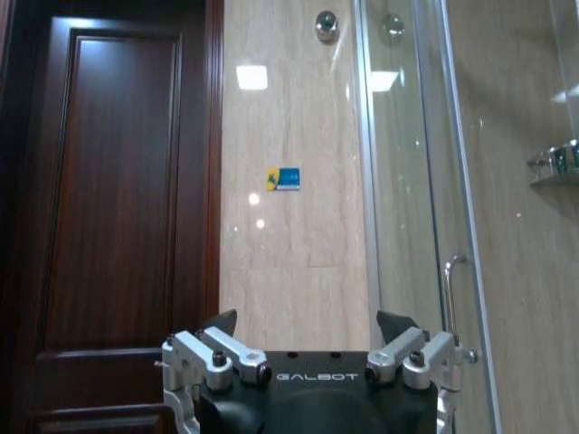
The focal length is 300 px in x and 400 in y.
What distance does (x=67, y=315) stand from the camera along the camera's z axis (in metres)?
0.982

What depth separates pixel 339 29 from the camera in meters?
1.128

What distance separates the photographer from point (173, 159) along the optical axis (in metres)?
1.100

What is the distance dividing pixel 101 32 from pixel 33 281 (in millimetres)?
757

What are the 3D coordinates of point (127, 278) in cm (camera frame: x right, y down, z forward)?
(-58.3, 14.5, 101.9)

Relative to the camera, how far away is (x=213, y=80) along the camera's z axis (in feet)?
3.420

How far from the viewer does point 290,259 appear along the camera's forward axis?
97.6 centimetres

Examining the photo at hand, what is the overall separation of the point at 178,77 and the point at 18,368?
92.9 cm

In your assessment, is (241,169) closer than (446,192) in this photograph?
No

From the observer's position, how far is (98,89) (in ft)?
3.677

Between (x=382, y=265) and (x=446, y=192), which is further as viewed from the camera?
(x=382, y=265)

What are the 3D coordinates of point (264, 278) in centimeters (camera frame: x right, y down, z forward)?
(-9.2, 13.5, 95.9)

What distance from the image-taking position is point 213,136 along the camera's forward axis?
1008 millimetres

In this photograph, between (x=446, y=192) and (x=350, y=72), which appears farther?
(x=350, y=72)

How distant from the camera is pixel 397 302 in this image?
0.907 metres

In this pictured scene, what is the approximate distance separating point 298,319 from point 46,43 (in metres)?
1.256

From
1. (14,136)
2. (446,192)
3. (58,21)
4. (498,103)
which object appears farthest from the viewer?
(58,21)

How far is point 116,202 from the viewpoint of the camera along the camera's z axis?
1059 millimetres

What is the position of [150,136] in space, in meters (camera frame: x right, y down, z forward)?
(-0.543, -0.247, 1.108)

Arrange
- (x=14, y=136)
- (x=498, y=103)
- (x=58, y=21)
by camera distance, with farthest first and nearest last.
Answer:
(x=58, y=21) → (x=14, y=136) → (x=498, y=103)

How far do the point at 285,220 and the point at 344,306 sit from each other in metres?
0.293

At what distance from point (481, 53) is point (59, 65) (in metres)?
1.507

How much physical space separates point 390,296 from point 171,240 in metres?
0.773
